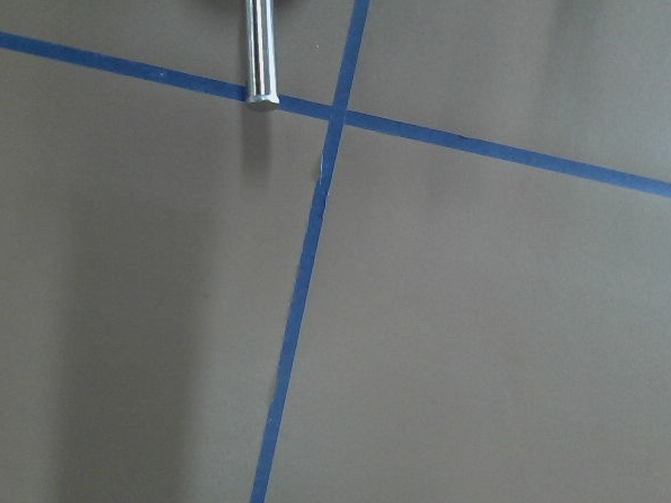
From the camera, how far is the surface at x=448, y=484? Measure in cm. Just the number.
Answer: 37.8
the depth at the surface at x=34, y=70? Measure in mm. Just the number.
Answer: 332
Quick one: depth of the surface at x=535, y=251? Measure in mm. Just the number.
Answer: 374
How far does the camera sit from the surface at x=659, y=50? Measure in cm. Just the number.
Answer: 37.4
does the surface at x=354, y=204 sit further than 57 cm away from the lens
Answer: no
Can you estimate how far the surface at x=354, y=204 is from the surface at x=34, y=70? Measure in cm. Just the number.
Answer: 22.5
